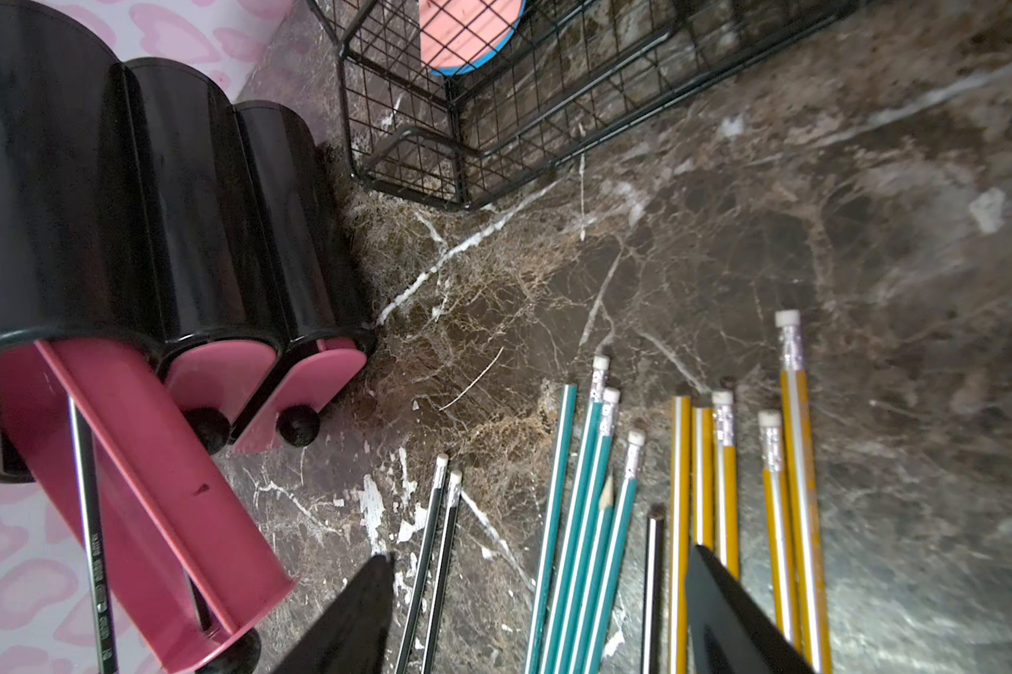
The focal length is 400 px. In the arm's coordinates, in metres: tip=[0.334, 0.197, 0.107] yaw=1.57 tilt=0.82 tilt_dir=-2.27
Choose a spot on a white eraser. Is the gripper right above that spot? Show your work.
White eraser: pixel (788, 316)
Spot straight below the gripper: (668, 489)
Offset right in the image ≈ 0.042 m
Offset up in the image ≈ 0.064 m
Image right, in the arm's axes = (cos(yaw), sin(yaw)) = (cos(1.57), sin(1.57)) = (0.001, 1.000)
Image up, in the arm's axes = (-sin(yaw), cos(yaw)) = (-1.000, 0.001)
Move = offset right × image right + offset up × image up = 0.042 × (0.001, 1.000) + 0.064 × (-1.000, 0.001) = (-0.064, 0.042) m
New position = tip + move = (0.334, 0.197) + (-0.064, 0.042) = (0.270, 0.239) m
Distance to move = √((-0.064)² + 0.042²) = 0.077 m
Lined up (within 0.02 m)? 0.077 ≥ 0.02, so no
